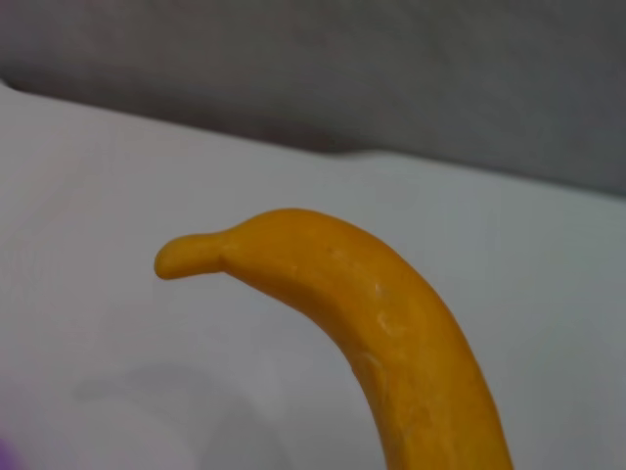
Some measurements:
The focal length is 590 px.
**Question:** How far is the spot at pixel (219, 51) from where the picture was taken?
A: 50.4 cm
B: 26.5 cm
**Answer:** A: 50.4 cm

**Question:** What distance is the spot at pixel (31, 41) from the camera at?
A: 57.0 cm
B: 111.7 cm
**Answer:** A: 57.0 cm

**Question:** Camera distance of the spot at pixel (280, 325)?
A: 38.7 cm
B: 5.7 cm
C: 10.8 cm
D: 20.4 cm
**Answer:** A: 38.7 cm

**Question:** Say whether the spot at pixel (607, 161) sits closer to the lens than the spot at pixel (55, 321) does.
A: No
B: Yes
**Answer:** A: No

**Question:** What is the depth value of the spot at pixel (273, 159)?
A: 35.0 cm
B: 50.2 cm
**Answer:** B: 50.2 cm

